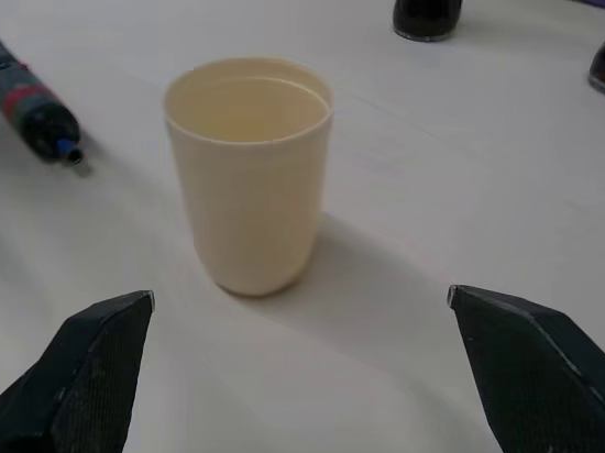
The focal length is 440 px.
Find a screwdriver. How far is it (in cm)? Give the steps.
Location: (17, 92)
Edges: (3, 114), (41, 81)
Size in the image = √((41 − 3)² + (114 − 81)²) = 50 px
Actual size ≈ 3.2 cm
Distance from the camera = focal length × actual size / size in the image = 440 × 3.2 / 50 = 28.2 cm
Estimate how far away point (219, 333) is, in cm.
18.6
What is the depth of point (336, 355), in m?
0.18
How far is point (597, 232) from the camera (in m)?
0.23
